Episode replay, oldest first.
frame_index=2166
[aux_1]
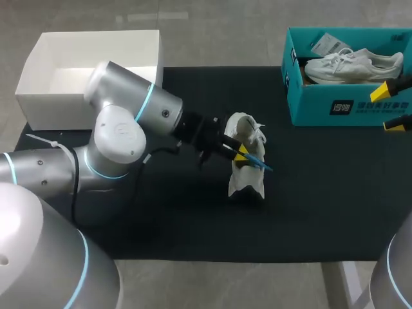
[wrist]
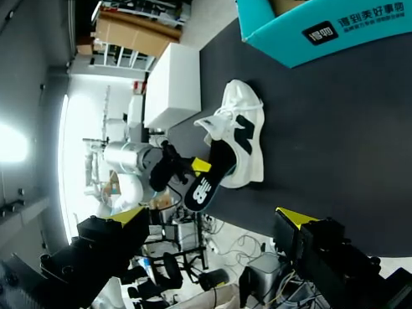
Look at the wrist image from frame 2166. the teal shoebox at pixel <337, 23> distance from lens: 16 centimetres.
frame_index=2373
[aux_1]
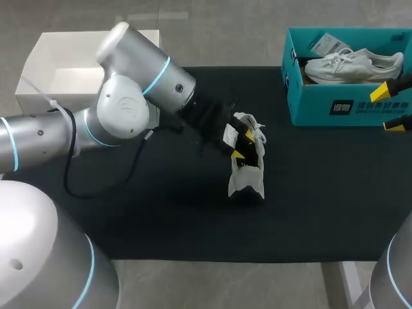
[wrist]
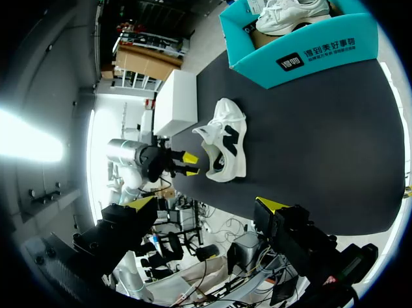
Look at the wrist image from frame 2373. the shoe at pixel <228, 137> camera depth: 42 centimetres.
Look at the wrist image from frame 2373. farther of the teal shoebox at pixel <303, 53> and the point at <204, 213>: The point at <204, 213>.
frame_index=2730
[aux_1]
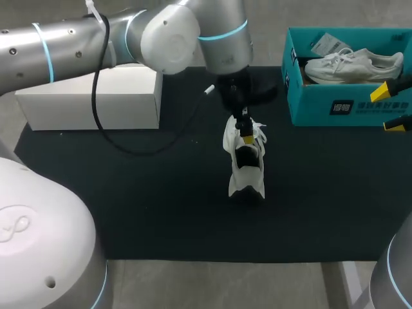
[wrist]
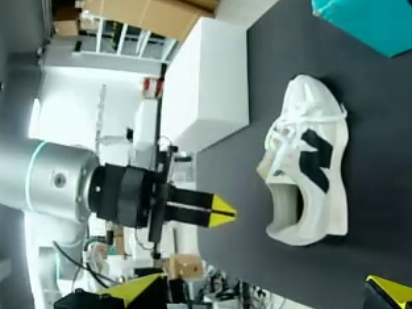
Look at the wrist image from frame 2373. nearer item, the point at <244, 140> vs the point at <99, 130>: The point at <244, 140>.
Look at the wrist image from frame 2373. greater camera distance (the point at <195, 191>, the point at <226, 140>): The point at <195, 191>.
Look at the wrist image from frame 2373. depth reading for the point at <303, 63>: 20 centimetres.
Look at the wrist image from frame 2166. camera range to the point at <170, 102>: 61 centimetres.
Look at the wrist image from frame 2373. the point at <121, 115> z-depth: 398 centimetres.
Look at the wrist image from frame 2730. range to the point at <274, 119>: 60 centimetres.
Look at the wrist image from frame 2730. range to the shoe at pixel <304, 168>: 39 centimetres.
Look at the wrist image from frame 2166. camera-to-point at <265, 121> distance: 42 centimetres.
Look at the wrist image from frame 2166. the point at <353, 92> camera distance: 23 centimetres.
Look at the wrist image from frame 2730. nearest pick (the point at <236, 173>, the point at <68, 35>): The point at <236, 173>.
